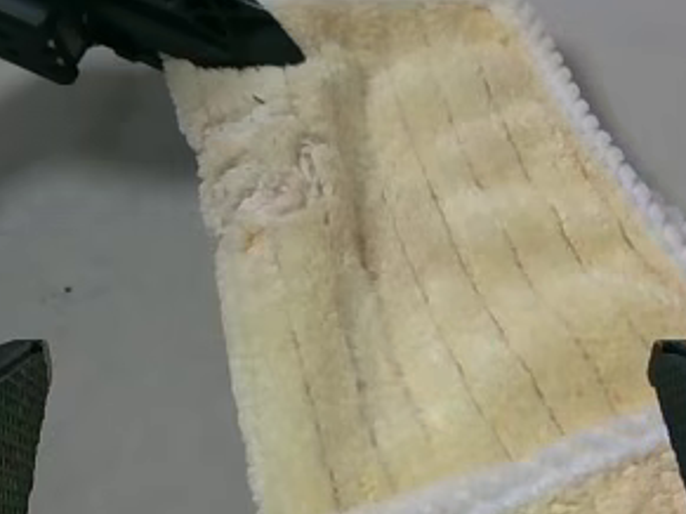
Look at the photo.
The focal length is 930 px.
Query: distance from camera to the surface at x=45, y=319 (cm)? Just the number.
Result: 25.9
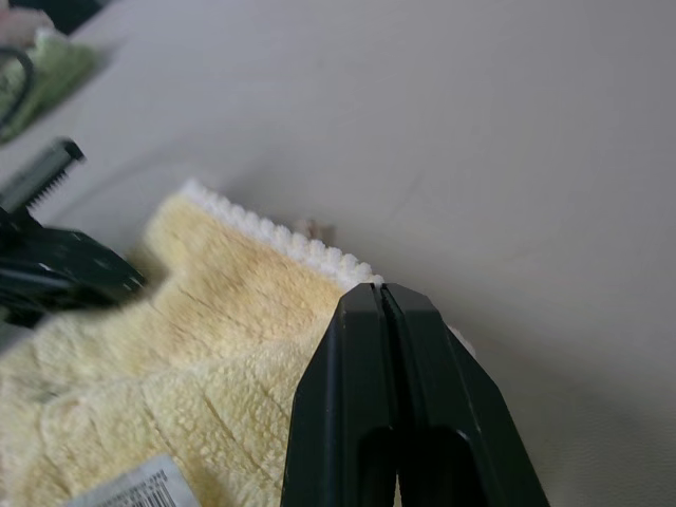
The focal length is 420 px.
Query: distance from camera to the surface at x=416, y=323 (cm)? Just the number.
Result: 7.2
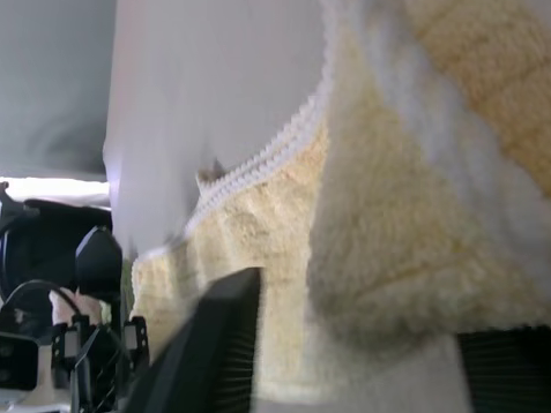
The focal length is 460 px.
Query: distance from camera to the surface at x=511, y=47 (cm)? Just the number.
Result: 7.4
